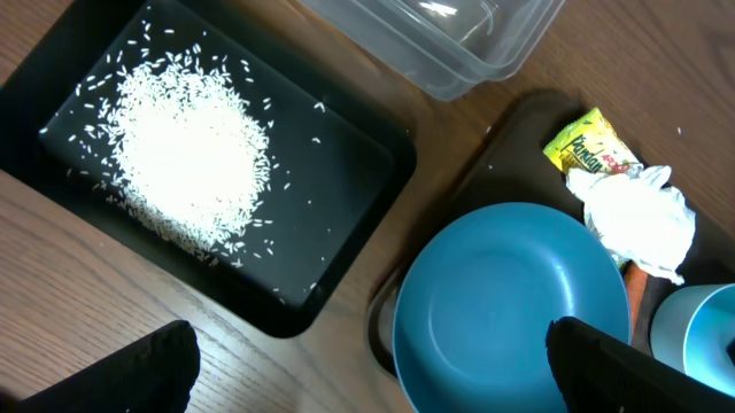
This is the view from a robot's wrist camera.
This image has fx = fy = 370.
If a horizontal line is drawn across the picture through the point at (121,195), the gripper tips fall below it.
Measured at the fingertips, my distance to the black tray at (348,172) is 0.239 m.
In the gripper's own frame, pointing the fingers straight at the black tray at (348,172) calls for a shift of 0.018 m to the left and 0.043 m down.
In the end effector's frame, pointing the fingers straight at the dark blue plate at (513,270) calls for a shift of 0.132 m to the right and 0.128 m down.
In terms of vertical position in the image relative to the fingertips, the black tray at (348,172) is further up.
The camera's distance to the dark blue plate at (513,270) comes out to 0.340 m.
